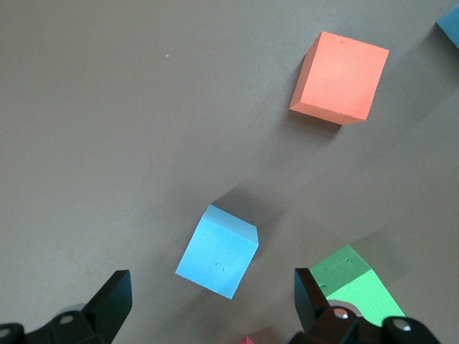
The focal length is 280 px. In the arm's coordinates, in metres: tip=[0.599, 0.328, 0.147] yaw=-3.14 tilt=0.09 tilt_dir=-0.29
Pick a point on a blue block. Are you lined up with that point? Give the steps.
Blue block: pixel (222, 247)
Going straight down, the gripper lands at: (227, 227)
Offset right in the picture ≈ -0.005 m
Offset up in the picture ≈ -0.018 m
Picture right, in the arm's axes = (cos(yaw), sin(yaw)) = (cos(-3.14), sin(-3.14)) = (-1.000, -0.002)
Picture up, in the arm's axes = (-sin(yaw), cos(yaw)) = (0.002, -1.000)
Move = offset right × picture right + offset up × picture up = -0.005 × (-1.000, -0.002) + (-0.018) × (0.002, -1.000) = (0.005, 0.018) m
New position = tip + move = (0.599, 0.328) + (0.005, 0.018) = (0.604, 0.346) m
Length of the move = √(0.005² + 0.018²) = 0.019 m
Lined up (within 0.02 m)? 0.019 < 0.02, so yes
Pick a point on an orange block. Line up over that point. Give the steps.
Orange block: pixel (341, 69)
Going straight down, the gripper lands at: (227, 227)
Offset right in the picture ≈ 0.099 m
Offset up in the picture ≈ 0.140 m
Picture right, in the arm's axes = (cos(yaw), sin(yaw)) = (cos(-3.14), sin(-3.14)) = (-1.000, -0.002)
Picture up, in the arm's axes = (-sin(yaw), cos(yaw)) = (0.002, -1.000)
Move = offset right × picture right + offset up × picture up = 0.099 × (-1.000, -0.002) + 0.140 × (0.002, -1.000) = (-0.099, -0.140) m
New position = tip + move = (0.599, 0.328) + (-0.099, -0.140) = (0.500, 0.188) m
Length of the move = √((-0.099)² + (-0.140)²) = 0.171 m
Lined up before moving (within 0.02 m)? 0.171 ≥ 0.02, so no
